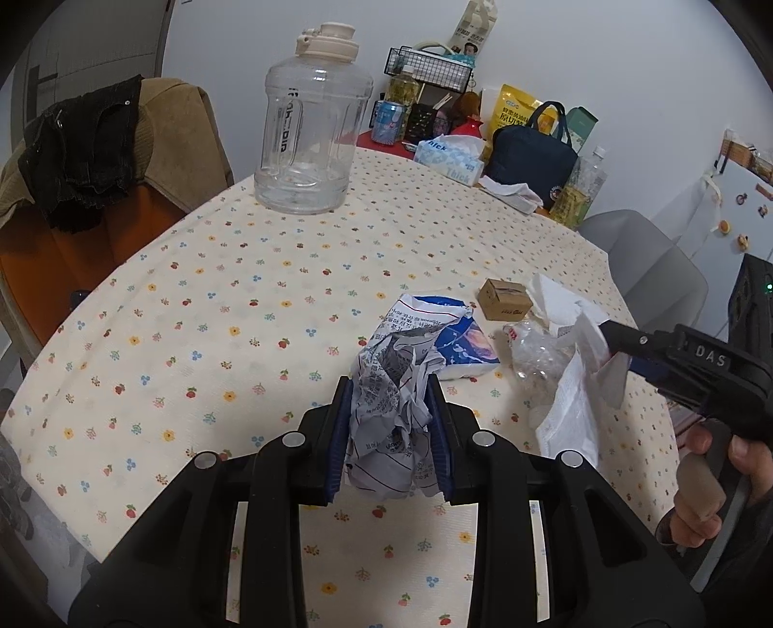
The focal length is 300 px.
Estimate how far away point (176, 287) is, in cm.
20.0
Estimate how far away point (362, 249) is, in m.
0.301
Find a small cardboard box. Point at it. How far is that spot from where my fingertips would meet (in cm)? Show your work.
Where the fingertips would meet: at (386, 386), depth ≈ 13.1 cm
Small cardboard box: at (503, 299), depth ≈ 26.1 cm
Forward = object depth − fingertip depth = 26.1 − 13.1 = 13.0 cm
Right of the fingertips ≈ 10.8 cm
Down from the fingertips ≈ -4.4 cm
Total distance = √(forward² + right² + down²) = √(13.0² + 10.8² + (-4.4)²) = 17.5 cm
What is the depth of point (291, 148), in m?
0.275
